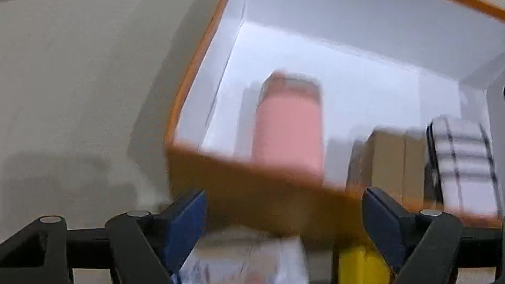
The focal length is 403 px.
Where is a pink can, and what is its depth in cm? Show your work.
Position in the image: (289, 123)
Opposite edges: (254, 121), (323, 129)
Size in the image = √((323 - 254)² + (129 - 121)²) = 69 px
True size ≈ 5.2 cm
Distance from the camera = focal length × true size / size in the image = 403 × 5.2 / 69 = 30.4 cm
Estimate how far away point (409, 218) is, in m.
0.104
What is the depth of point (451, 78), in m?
0.420
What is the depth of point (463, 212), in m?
0.257
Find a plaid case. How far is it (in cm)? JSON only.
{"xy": [465, 161], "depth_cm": 28.4}
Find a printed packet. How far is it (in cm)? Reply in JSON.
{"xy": [245, 271], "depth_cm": 25.7}
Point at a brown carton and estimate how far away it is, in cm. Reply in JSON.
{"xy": [384, 166], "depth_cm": 28.0}
